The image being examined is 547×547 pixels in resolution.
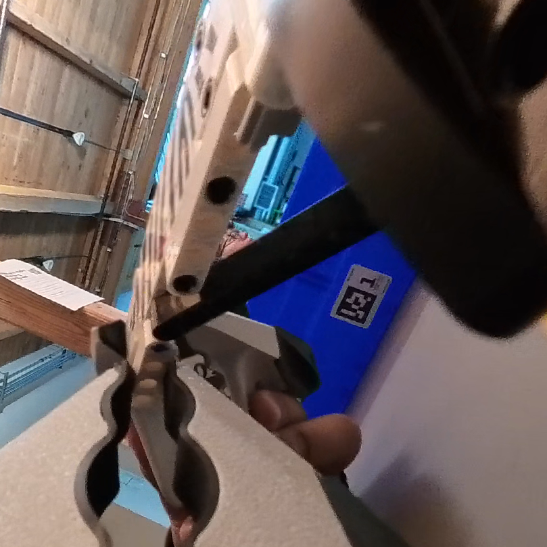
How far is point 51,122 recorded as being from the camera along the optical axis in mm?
5169

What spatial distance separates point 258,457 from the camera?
0.312 ft

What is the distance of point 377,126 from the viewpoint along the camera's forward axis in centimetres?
6.1

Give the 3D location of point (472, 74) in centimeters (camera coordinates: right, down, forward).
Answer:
(1.6, -1.6, 6.1)

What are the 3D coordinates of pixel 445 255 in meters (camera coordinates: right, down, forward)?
(0.015, -0.001, 0.058)

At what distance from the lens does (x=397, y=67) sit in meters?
0.060

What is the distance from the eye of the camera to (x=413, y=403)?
28.0cm

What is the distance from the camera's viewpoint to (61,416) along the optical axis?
9.9cm

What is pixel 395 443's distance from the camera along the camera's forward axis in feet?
0.888

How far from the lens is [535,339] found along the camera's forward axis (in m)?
0.193

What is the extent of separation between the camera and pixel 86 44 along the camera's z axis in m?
5.431
